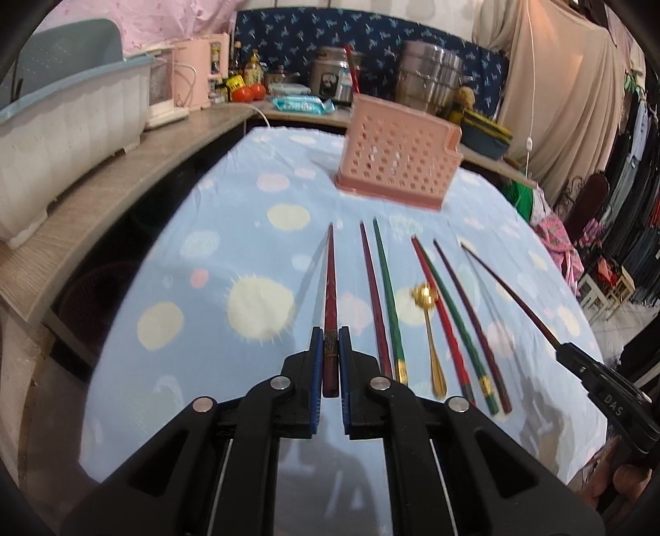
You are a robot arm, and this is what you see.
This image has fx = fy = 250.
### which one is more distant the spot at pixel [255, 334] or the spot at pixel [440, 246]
The spot at pixel [440, 246] sits farther back.

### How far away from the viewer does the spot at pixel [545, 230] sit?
Around 84.6 cm.

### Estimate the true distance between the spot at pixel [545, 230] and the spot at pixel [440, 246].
Roughly 100.2 cm.

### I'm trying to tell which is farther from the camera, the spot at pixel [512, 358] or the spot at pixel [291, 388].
It's the spot at pixel [512, 358].

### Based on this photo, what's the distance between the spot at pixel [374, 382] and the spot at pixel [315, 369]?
2.3 cm

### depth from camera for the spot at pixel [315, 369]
The spot at pixel [315, 369] sits about 8.6 cm away.

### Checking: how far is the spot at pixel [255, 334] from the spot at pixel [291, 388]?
Estimated: 13.2 cm.

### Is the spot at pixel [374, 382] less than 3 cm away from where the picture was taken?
No

